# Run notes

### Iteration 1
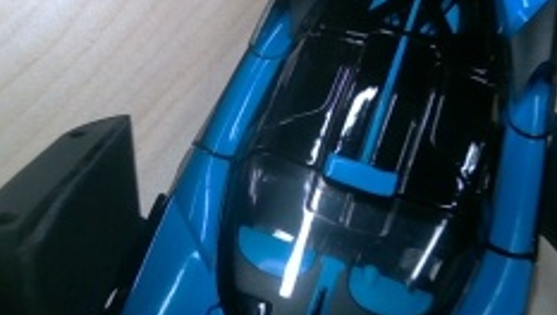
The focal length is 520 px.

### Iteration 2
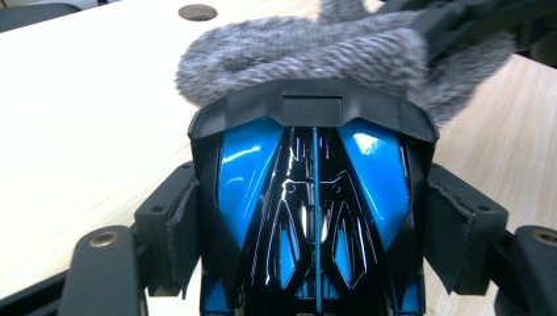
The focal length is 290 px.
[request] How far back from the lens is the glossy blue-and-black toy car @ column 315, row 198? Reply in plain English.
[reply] Roughly 7.6 cm from the viewpoint.
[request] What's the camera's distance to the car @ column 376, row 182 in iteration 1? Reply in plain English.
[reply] Estimated at 8.0 cm.
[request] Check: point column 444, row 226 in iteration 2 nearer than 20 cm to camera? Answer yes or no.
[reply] yes
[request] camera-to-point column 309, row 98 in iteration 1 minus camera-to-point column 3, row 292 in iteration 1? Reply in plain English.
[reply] 2.1 cm, approximately.
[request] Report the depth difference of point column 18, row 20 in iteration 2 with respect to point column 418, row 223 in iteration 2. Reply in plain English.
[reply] Roughly 65.4 cm farther from the camera.
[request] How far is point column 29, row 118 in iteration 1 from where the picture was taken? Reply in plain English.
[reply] Point column 29, row 118 in iteration 1 sits about 12.8 cm away.
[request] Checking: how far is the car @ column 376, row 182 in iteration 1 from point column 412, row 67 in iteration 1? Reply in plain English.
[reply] Somewhere around 2.0 cm.
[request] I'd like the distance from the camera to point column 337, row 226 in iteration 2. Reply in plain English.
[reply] Point column 337, row 226 in iteration 2 sits about 7.6 cm away.
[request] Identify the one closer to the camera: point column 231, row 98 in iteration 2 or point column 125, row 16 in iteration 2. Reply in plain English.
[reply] Point column 231, row 98 in iteration 2 is nearer.
